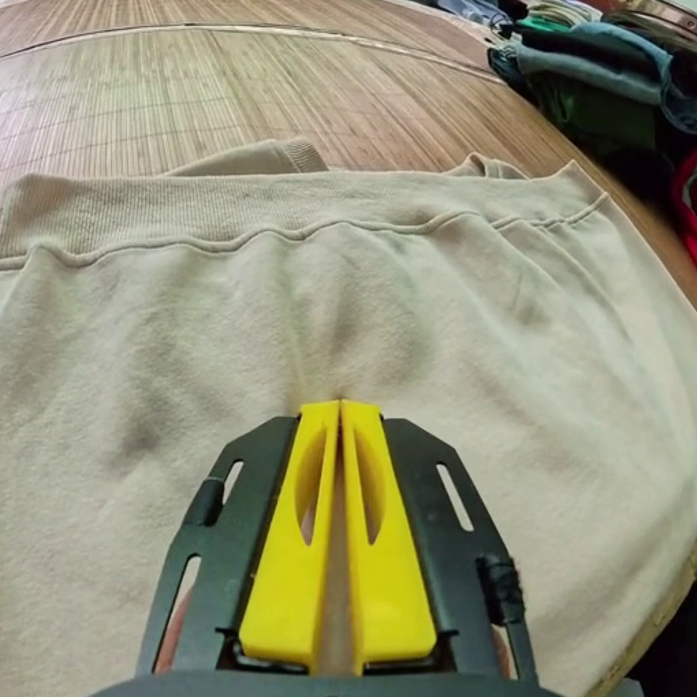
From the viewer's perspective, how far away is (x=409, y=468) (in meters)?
0.096

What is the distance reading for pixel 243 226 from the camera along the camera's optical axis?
210 millimetres

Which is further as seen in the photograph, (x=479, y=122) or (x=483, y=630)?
(x=479, y=122)

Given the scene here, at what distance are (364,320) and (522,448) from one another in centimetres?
9.8

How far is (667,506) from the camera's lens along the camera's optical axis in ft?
0.558

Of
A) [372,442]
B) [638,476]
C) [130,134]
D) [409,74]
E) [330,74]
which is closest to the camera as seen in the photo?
[372,442]

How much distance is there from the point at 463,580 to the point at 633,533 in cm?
15.9

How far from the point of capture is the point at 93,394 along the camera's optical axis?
0.136 metres

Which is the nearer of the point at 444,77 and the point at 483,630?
the point at 483,630

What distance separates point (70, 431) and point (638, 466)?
29.0cm

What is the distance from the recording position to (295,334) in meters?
0.175

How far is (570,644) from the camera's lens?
12.5 cm

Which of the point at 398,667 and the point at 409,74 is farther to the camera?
the point at 409,74

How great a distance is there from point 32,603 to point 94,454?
0.202ft

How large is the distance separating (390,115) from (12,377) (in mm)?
431

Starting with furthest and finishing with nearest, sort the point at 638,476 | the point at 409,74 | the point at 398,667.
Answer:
the point at 409,74 → the point at 638,476 → the point at 398,667

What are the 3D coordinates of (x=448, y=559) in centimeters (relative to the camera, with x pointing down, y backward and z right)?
(4.3, -7.0, 2.1)

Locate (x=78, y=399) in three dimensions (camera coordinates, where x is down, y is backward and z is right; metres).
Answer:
(0.017, -0.133, -0.110)

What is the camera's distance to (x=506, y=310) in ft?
0.771

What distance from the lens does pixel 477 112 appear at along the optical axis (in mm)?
517

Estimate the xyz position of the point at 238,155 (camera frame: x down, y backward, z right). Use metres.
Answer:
(-0.131, -0.240, -0.071)

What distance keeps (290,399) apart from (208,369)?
3.7cm

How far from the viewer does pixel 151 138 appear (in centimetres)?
26.6
